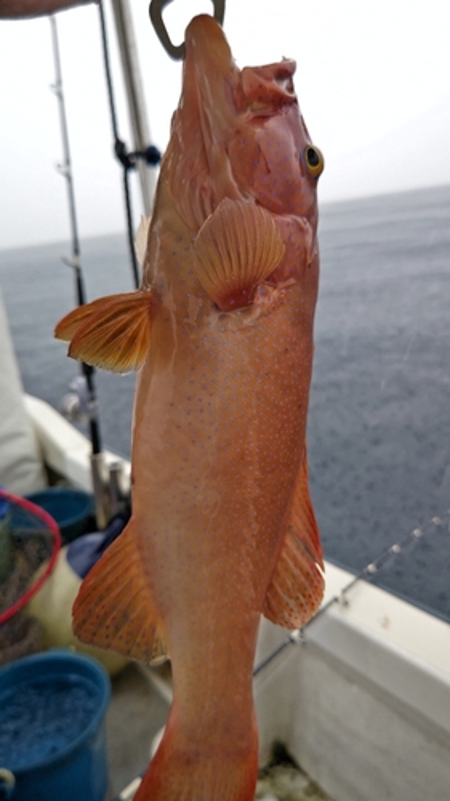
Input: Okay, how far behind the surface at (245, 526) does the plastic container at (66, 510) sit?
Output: 1.61m.
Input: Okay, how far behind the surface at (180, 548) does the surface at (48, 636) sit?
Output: 1.08m.
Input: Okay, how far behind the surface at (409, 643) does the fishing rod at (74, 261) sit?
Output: 0.46m.
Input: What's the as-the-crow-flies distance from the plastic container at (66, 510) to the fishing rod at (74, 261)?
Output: 0.93m.
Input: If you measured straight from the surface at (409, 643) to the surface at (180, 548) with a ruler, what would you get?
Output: 0.73m.
